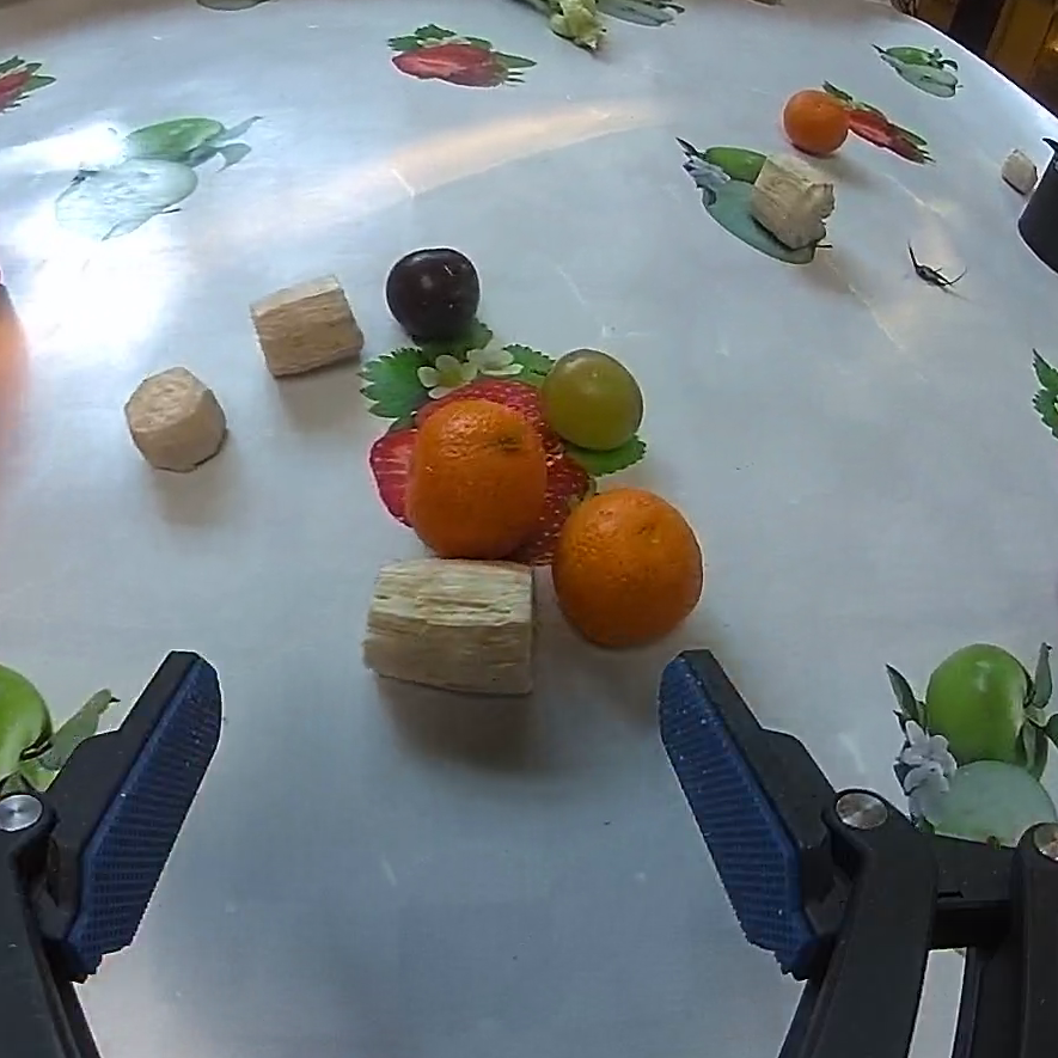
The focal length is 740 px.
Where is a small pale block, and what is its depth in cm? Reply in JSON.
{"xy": [451, 624], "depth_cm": 14.3}
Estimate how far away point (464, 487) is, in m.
0.156
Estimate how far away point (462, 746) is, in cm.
15.1
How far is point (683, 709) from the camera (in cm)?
10.6
